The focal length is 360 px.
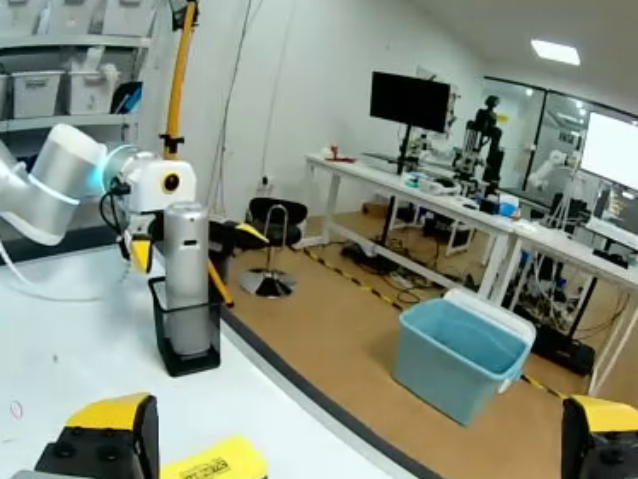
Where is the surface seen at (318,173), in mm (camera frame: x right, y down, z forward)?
(-14, -644, 3451)

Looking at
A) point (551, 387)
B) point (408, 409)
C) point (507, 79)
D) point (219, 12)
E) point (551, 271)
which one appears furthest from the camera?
point (507, 79)

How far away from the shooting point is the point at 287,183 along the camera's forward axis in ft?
10.948

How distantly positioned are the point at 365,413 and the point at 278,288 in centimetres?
103.5

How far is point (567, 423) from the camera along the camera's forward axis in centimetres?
7.4

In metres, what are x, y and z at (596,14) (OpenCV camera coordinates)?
(2.412, -2.093, 2.029)

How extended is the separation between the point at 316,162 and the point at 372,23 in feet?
6.292

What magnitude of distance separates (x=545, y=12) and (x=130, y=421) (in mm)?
4056

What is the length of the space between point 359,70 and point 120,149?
3.383m

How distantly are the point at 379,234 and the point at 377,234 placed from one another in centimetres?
2.1

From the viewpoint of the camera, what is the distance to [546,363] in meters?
1.741

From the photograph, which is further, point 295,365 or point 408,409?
point 295,365

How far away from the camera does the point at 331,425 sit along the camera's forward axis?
36.0cm

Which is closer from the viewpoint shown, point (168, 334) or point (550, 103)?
point (168, 334)

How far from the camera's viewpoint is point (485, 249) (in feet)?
12.603

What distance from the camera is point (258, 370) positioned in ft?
1.411

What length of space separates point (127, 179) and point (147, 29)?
1.609 meters

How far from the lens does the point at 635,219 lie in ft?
4.677

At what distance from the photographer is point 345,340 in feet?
6.000

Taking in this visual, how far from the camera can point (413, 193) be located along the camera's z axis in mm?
2012

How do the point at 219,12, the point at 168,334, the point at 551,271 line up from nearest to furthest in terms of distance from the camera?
1. the point at 168,334
2. the point at 219,12
3. the point at 551,271

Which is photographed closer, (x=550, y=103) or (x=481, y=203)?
(x=481, y=203)

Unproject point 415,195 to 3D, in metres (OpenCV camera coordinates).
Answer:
(0.548, -0.256, 1.997)
